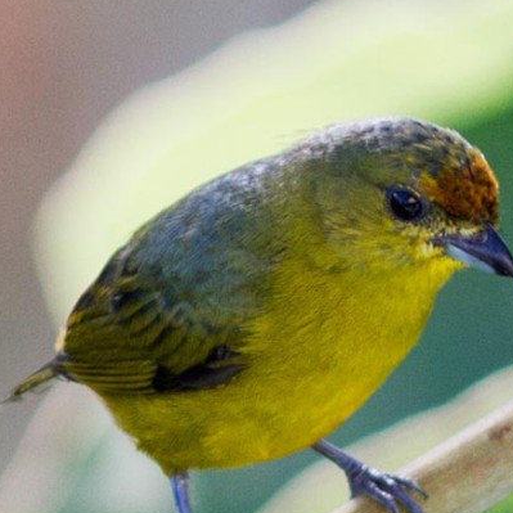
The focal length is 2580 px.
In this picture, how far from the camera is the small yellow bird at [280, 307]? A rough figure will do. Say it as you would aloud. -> forty-two centimetres
